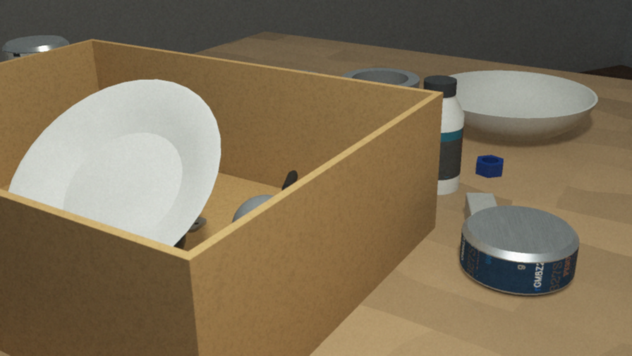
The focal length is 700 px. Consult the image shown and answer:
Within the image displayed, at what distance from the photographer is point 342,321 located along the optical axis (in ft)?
1.570

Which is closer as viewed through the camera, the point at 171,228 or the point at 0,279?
the point at 0,279

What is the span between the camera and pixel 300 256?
41.0cm

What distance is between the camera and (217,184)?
68.3 centimetres

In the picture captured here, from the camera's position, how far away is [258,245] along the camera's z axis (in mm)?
369

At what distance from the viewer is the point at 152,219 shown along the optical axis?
0.479m

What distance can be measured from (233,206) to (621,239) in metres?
0.333

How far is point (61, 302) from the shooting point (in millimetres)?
394

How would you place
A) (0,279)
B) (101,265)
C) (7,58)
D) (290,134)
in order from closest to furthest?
(101,265) → (0,279) → (290,134) → (7,58)

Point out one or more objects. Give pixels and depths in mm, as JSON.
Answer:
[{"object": "nut", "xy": [489, 166], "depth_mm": 690}, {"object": "bowl", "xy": [521, 102], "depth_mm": 868}, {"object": "plate", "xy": [128, 159], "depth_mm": 514}, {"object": "can", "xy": [518, 251], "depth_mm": 493}]

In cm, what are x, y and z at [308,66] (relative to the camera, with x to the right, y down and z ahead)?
(-1.2, -17.5, 109.8)

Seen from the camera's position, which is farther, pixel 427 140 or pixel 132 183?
pixel 427 140

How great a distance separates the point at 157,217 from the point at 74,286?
105mm

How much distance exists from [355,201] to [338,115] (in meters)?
0.165

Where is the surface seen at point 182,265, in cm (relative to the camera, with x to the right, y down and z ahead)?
(-6.2, 4.0, 32.6)

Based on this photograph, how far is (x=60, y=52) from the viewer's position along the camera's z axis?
2.333 ft

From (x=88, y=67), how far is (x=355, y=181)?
1.360 ft

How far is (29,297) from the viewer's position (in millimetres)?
411
